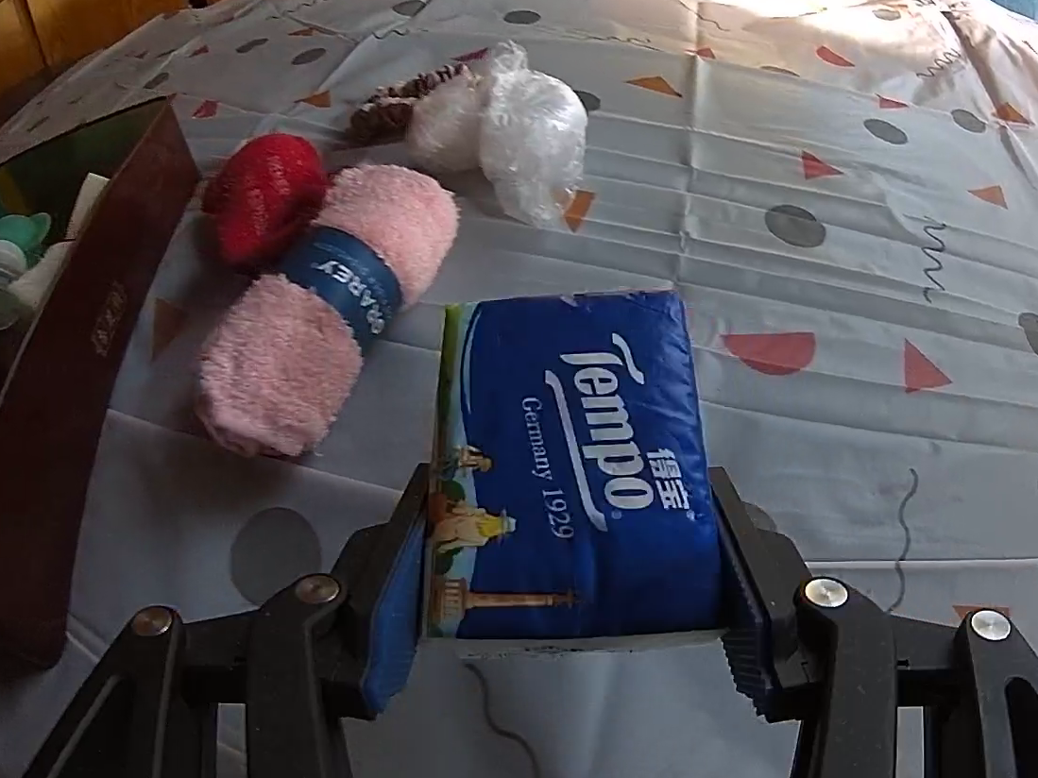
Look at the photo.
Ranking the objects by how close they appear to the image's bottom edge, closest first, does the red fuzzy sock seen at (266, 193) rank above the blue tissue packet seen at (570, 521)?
no
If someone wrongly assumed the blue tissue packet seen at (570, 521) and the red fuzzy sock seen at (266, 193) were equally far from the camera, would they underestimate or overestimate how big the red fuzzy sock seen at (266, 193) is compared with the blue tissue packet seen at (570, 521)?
underestimate
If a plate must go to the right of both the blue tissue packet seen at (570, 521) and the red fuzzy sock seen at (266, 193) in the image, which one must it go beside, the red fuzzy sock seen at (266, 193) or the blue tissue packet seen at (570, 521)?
the blue tissue packet
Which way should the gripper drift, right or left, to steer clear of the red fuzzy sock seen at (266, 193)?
right
